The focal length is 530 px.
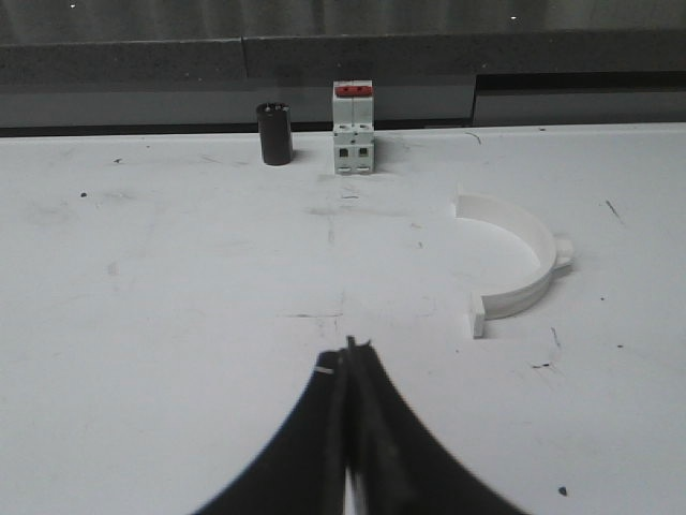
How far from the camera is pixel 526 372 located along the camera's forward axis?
0.967 ft

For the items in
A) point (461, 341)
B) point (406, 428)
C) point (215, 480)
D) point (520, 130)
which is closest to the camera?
point (406, 428)

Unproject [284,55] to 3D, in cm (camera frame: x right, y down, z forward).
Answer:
(-5.3, -18.2, 50.9)

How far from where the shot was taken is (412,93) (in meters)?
0.539

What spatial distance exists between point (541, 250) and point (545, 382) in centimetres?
11.6

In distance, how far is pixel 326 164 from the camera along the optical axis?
498 millimetres

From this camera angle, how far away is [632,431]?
0.264m

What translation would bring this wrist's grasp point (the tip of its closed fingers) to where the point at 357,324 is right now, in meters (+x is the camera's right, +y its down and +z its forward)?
(0.008, 0.018, 0.213)

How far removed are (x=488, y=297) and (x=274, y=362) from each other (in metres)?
0.132

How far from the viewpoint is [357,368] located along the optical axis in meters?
0.101

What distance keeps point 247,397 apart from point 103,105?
397 mm

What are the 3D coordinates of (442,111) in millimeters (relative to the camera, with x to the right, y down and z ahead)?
(107, -140, 551)

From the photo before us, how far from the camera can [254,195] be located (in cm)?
45.8

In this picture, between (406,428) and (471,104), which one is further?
(471,104)

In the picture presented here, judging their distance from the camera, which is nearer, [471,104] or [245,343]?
[245,343]

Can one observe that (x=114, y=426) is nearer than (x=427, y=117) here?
Yes

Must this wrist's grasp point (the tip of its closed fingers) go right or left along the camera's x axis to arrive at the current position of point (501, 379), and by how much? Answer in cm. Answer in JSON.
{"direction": "right", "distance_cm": 8.6}

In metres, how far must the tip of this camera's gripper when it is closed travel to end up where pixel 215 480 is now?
0.166

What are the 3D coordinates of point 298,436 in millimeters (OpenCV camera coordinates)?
(-6, 28, 79)

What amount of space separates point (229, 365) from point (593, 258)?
259mm

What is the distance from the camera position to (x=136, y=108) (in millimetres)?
552

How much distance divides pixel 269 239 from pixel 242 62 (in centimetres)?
20.6

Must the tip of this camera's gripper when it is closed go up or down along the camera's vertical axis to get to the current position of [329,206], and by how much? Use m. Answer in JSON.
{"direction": "up", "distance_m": 0.064}

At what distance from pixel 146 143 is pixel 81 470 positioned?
368 mm

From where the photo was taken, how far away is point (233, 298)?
0.352 m

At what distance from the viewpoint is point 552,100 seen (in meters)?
0.538

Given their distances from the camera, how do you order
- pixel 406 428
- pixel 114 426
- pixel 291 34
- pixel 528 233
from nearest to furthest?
pixel 406 428
pixel 114 426
pixel 528 233
pixel 291 34
